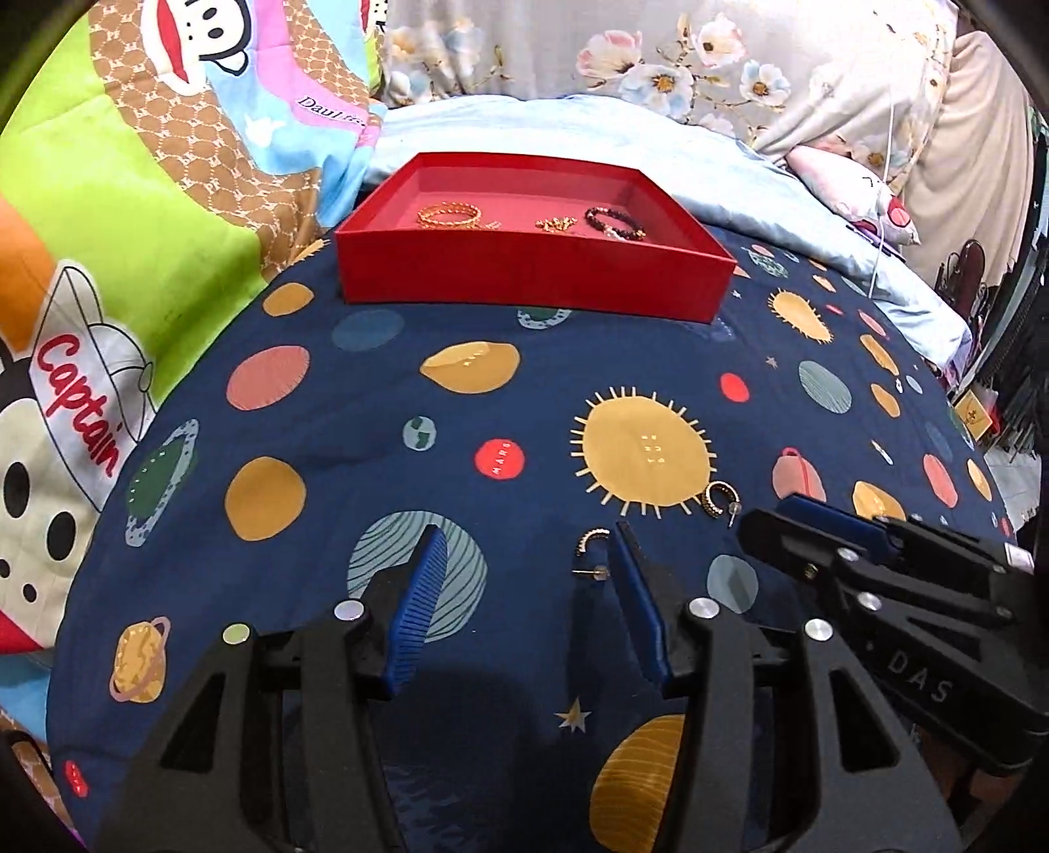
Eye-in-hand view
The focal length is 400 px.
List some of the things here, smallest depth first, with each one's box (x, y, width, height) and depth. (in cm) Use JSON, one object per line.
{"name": "red box", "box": [335, 152, 401, 171], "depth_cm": 20.8}
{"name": "gold jewelry", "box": [417, 201, 84, 29], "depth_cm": 32.2}
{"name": "gold jewelry", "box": [535, 217, 43, 16], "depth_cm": 32.9}
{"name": "light blue blanket", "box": [365, 95, 607, 278], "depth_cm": 52.1}

